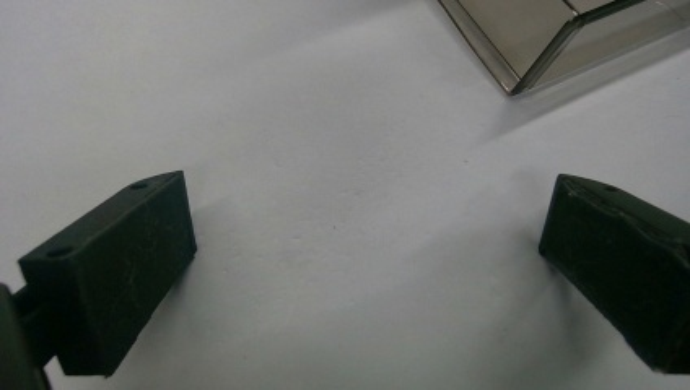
What is the distance between the camera and pixel 166,28 (millimetres)? Just the number. 122
Give the depth of pixel 85,210 relative to the camera. (in millimetres) Just the number. 91
Taking depth into account, what's the distance between pixel 233,30 and pixel 20,151 (millimetres)? Just the number. 74
Please determine whether pixel 334,277 is closer to the camera than pixel 627,124. Yes or no? Yes.
